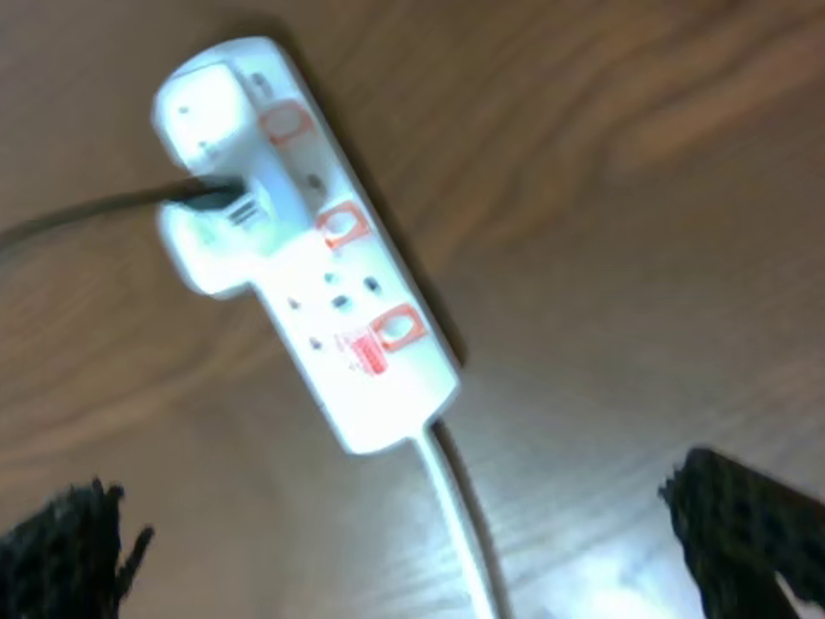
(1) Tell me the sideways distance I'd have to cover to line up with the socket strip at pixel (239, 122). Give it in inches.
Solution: left 2.5
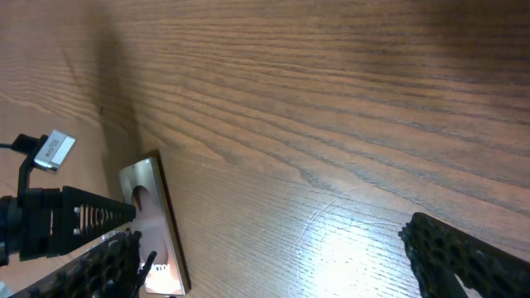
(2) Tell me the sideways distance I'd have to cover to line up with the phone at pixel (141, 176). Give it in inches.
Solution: left 5.8
